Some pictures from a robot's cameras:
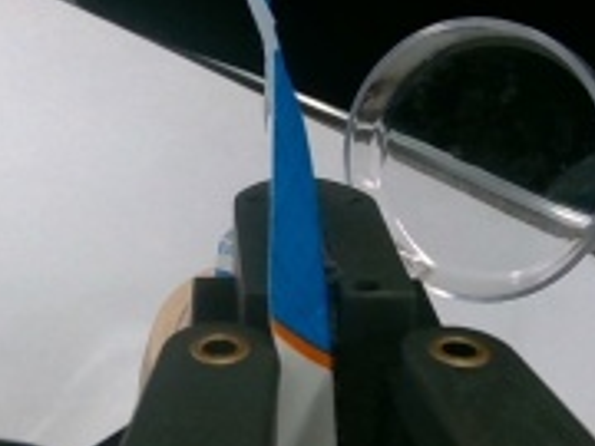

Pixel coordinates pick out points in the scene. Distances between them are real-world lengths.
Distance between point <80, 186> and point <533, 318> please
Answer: 0.248 meters
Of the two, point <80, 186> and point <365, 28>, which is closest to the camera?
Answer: point <80, 186>
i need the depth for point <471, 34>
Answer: 0.204 meters
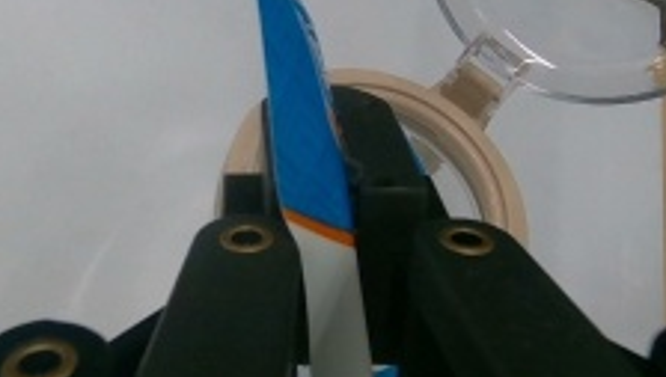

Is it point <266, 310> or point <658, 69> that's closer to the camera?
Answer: point <266, 310>
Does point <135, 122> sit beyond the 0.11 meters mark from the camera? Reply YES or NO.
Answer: YES
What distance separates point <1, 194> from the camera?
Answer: 0.228 meters
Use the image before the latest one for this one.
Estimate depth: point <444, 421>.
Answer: 0.067 meters
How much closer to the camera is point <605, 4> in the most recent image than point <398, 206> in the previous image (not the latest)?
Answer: 0.061 meters
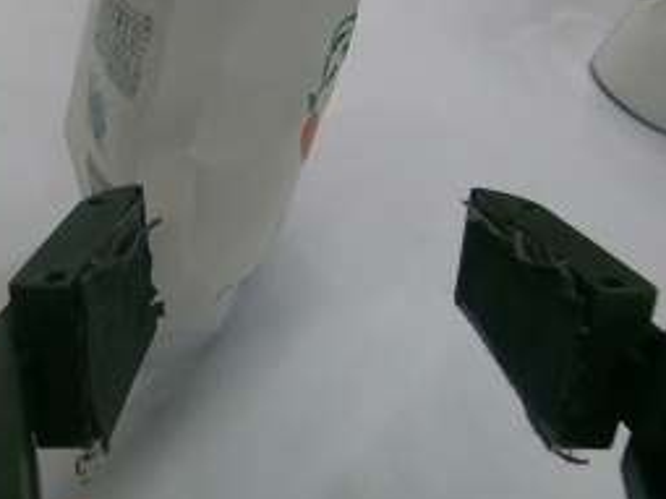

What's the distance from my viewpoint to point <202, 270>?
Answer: 0.108 meters
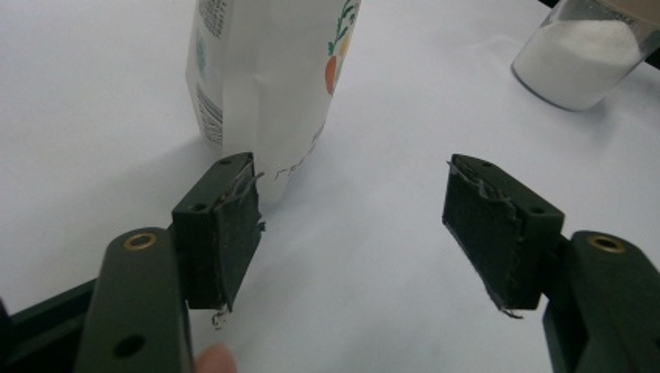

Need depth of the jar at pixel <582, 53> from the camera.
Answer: 0.259 meters
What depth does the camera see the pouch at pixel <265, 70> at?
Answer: 0.099 meters
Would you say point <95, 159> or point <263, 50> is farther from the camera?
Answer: point <95, 159>
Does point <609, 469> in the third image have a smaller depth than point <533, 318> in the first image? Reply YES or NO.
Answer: YES
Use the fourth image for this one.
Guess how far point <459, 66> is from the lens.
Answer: 0.288 meters
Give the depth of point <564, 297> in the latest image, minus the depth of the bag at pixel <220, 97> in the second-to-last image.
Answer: -0.028 meters
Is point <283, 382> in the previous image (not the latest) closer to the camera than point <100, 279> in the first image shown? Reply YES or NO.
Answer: YES
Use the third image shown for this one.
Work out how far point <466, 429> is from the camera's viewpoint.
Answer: 0.156 meters
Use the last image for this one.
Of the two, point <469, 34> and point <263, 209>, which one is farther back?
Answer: point <469, 34>
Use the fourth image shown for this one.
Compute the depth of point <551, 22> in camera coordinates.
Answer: 0.275 meters
